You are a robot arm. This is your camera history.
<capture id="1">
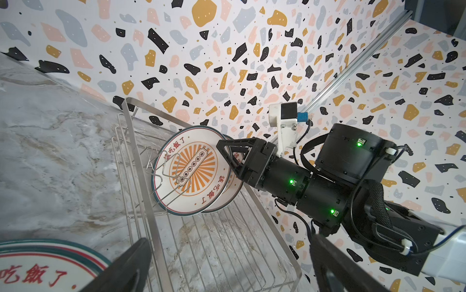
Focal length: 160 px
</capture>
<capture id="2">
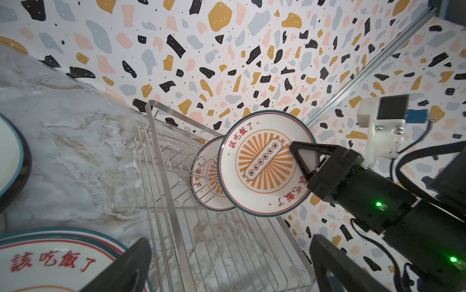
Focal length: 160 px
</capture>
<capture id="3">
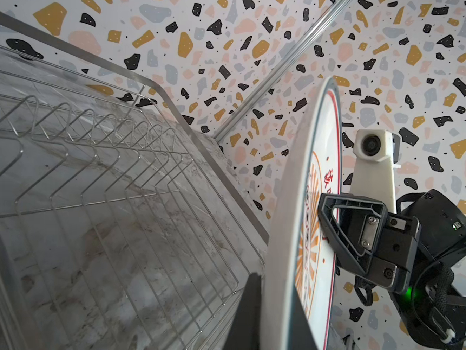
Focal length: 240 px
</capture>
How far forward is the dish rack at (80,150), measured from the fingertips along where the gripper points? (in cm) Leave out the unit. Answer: 27.3
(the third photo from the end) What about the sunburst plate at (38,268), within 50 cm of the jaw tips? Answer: Yes.
